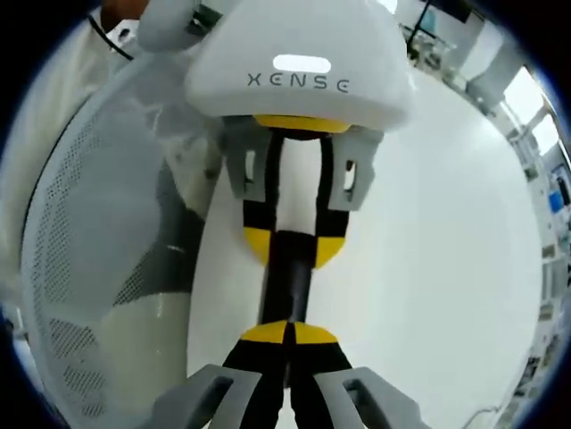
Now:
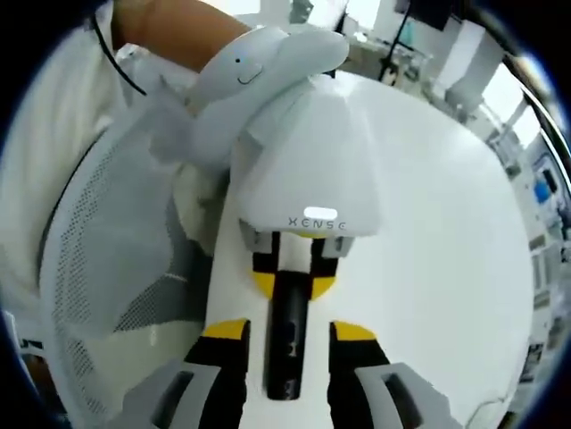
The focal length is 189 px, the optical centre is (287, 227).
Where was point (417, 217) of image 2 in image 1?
[438, 194]
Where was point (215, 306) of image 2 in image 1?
[206, 271]
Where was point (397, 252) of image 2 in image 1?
[416, 228]
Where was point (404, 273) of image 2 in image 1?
[422, 252]
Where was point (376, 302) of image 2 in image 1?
[390, 282]
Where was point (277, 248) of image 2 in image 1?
[275, 199]
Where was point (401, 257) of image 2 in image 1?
[419, 234]
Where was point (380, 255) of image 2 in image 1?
[397, 228]
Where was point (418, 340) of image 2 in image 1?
[430, 332]
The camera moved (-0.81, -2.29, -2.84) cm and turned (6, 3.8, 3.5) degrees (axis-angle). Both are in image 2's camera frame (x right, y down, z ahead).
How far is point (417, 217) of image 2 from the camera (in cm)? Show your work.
In image 1: (438, 194)
Lens distortion: too large to triangulate
Depth ≈ 26.1 cm
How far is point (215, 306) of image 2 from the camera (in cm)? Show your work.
In image 1: (206, 271)
Lens distortion: too large to triangulate
Depth ≈ 19.4 cm
